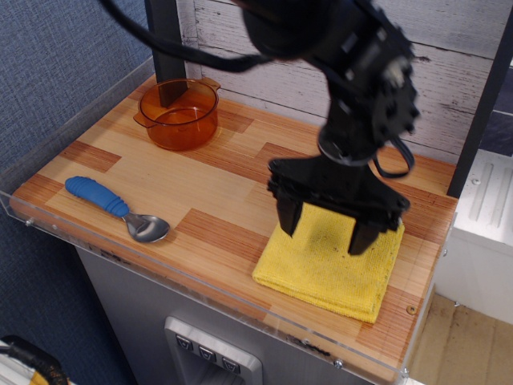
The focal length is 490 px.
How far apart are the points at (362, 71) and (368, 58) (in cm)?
0.7
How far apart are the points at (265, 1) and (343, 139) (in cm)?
14.1
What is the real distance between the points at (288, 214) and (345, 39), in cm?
17.8
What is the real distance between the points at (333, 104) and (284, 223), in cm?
12.5
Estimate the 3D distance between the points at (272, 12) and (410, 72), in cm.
10.8
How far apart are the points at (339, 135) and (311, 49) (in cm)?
11.3
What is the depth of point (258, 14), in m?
0.172
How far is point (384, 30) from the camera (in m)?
0.221
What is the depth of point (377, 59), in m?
0.233
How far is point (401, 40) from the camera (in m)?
0.238
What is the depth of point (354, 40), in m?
0.223
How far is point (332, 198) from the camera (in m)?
0.341
